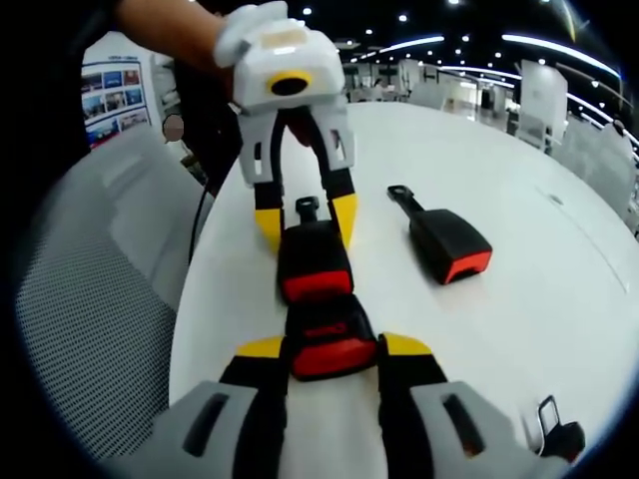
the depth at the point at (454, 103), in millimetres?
3889 millimeters.
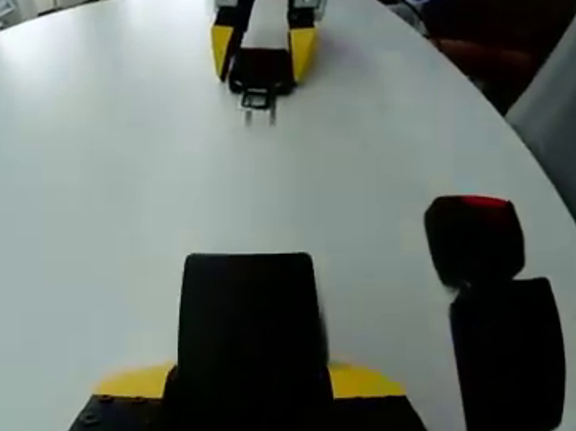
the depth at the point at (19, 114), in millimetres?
235 millimeters.
